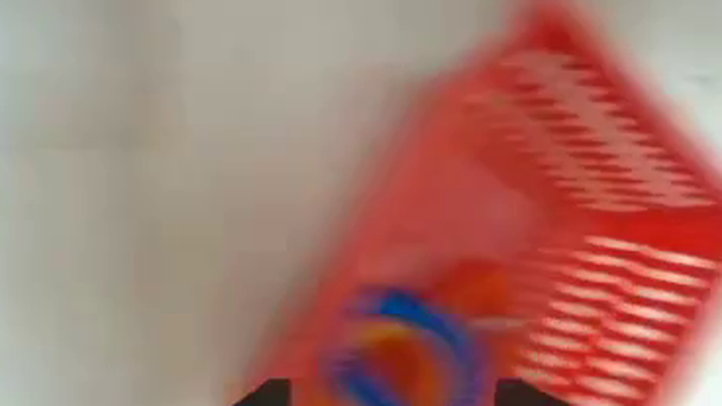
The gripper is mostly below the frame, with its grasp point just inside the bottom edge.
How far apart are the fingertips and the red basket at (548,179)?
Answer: 141 mm
